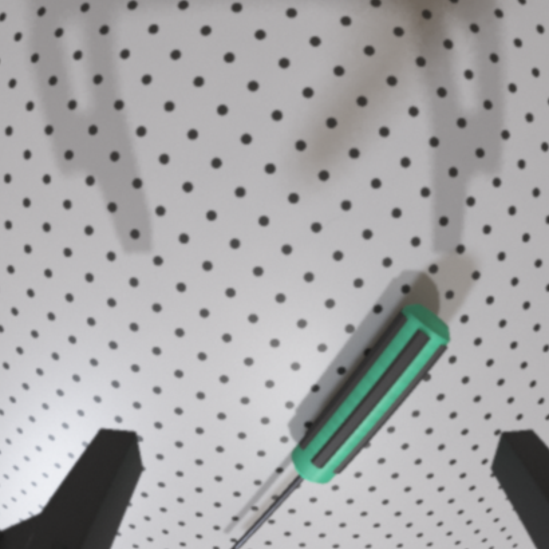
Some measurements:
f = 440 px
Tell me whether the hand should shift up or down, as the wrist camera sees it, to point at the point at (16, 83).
Up
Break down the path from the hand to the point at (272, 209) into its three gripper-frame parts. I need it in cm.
1.3 centimeters left / 5.2 centimeters up / 5.8 centimeters forward
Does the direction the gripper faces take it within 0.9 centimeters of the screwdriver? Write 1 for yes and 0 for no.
0
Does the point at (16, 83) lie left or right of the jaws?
Left
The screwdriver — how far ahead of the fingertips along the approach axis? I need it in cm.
4.2 centimeters
